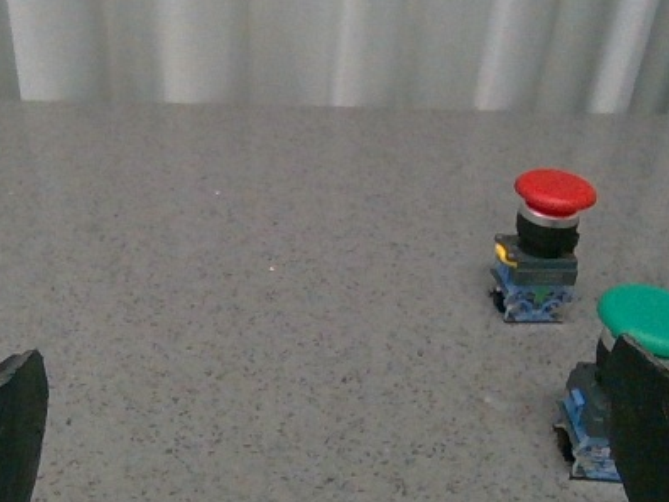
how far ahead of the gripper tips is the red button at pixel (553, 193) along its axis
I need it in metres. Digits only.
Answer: 0.213
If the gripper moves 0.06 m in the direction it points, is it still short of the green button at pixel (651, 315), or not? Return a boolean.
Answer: true
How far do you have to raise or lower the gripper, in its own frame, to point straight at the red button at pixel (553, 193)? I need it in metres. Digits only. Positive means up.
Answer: -0.081
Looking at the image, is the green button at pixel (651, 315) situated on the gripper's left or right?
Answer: right
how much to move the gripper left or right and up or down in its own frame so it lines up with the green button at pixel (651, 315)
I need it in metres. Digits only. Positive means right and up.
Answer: [0.138, -0.082]
